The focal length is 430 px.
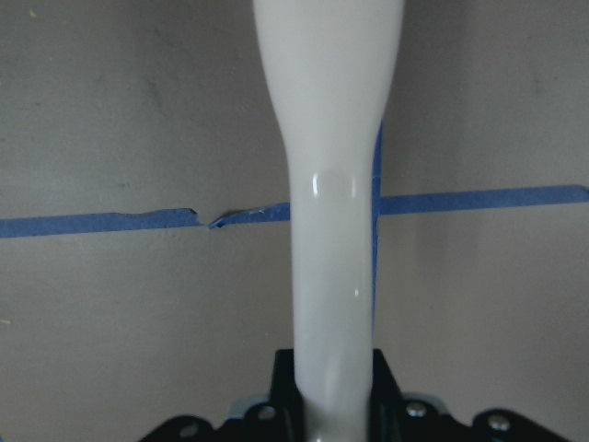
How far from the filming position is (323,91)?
0.11m

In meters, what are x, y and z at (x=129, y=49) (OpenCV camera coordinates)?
(-0.067, -0.069, 0.171)

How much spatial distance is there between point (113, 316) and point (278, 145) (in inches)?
5.17

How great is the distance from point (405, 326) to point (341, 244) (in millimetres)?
144

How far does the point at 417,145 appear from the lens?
193mm

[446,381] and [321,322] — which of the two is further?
[446,381]

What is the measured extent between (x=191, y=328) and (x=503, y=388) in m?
0.20

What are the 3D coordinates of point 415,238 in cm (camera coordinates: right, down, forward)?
(6.1, 0.8, 21.6)

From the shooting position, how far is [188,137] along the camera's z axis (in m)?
0.19

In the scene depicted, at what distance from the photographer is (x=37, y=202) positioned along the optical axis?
0.20m

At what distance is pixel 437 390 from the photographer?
268 millimetres

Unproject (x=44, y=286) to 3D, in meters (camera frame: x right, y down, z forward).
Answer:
(-0.130, 0.033, 0.221)

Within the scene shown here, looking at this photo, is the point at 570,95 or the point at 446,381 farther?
the point at 446,381

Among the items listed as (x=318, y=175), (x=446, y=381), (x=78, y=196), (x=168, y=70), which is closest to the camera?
(x=318, y=175)

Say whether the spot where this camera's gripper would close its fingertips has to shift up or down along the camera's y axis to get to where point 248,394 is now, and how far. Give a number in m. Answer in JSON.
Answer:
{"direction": "down", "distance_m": 0.048}

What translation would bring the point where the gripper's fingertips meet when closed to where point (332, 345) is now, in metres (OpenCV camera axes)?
(-0.002, -0.023, -0.038)

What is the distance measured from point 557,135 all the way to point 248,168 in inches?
5.59

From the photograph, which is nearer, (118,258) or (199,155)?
(199,155)

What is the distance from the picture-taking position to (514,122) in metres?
0.19

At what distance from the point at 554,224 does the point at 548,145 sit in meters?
0.04

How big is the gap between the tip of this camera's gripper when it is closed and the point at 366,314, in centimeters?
4.9

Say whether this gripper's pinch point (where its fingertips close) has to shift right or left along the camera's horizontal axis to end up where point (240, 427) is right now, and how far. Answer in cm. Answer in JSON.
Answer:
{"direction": "left", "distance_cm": 2.6}

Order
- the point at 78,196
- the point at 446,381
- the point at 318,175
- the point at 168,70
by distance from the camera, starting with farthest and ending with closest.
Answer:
1. the point at 446,381
2. the point at 78,196
3. the point at 168,70
4. the point at 318,175

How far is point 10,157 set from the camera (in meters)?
0.19

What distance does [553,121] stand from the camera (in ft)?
0.63

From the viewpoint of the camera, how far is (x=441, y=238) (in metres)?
0.22
